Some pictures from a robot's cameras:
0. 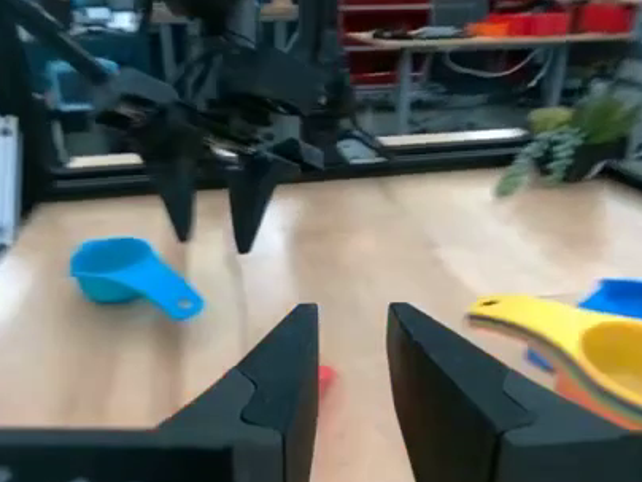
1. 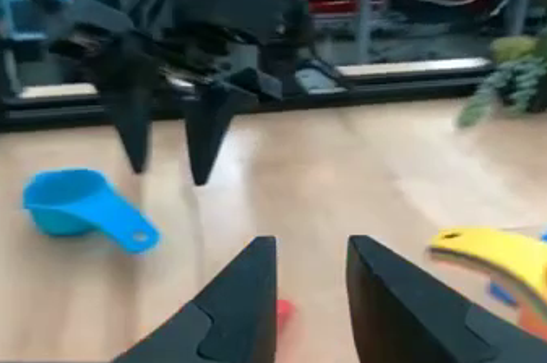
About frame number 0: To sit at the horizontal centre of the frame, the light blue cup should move right.
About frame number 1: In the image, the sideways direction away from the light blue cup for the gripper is right.
